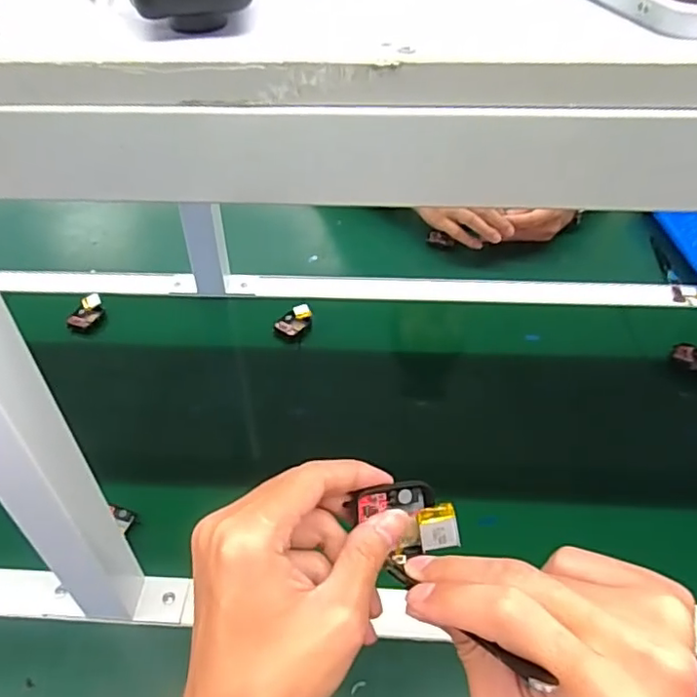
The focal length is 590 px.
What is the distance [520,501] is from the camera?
0.843 meters

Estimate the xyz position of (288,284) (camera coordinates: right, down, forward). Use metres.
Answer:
(-0.082, -0.086, 0.798)

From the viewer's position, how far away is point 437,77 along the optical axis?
22.6cm

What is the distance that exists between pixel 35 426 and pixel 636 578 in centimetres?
30.8

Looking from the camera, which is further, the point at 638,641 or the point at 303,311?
the point at 303,311

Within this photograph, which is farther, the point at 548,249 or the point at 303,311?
the point at 548,249

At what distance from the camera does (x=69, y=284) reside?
2.451 feet

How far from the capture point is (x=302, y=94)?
0.754 feet

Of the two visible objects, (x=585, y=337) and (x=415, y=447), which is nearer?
(x=585, y=337)

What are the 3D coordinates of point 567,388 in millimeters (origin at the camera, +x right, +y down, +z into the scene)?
(293, 55, 805)

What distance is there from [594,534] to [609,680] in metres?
0.638

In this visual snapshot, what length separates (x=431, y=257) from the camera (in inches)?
35.33

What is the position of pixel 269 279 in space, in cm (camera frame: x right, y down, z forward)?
(-10.7, -9.3, 80.2)

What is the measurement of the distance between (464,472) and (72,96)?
2.535 ft

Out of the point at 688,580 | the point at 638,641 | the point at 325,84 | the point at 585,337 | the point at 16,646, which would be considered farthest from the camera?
the point at 585,337

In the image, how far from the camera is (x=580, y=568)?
23.9 cm

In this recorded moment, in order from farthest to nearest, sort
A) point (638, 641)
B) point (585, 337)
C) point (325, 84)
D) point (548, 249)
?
1. point (548, 249)
2. point (585, 337)
3. point (325, 84)
4. point (638, 641)

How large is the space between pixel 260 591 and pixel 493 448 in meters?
0.690

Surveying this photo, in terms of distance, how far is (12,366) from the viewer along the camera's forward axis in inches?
11.92

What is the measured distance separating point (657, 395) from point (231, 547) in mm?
642

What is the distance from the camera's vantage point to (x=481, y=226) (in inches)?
31.75

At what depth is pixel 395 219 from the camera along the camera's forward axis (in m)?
0.891

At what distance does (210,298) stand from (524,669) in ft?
2.193
